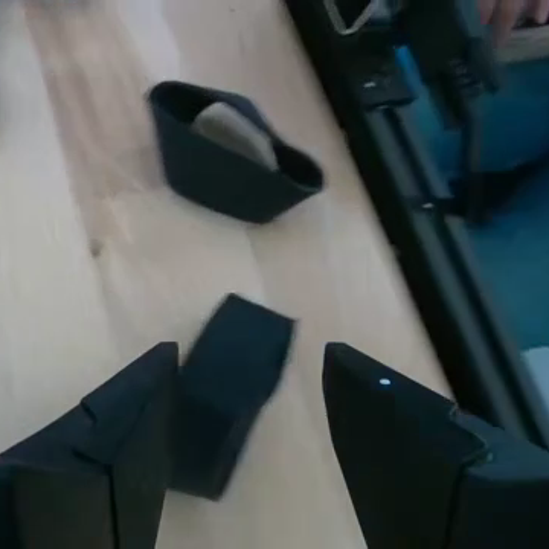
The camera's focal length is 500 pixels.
Q1. how far ahead of the gripper tips is the small black clip along its axis
(Unit: cm) A rough figure will do. Answer in JSON.
A1. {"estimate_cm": 1}

